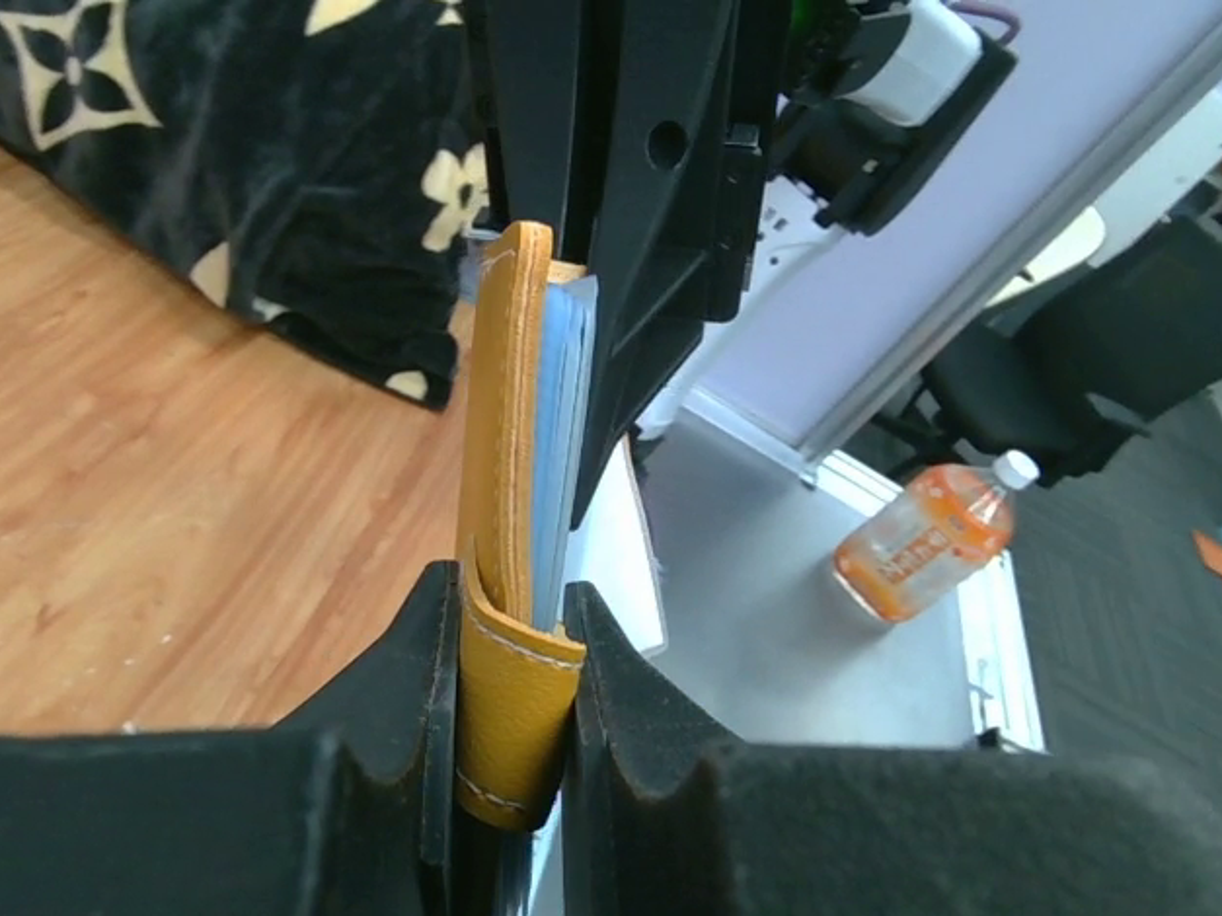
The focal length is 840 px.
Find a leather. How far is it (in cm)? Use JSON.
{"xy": [519, 663], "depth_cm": 9.8}
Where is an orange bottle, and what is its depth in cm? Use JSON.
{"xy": [944, 527], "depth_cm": 74.8}
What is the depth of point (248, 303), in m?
0.679
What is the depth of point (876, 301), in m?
0.832
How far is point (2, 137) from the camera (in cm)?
70.3
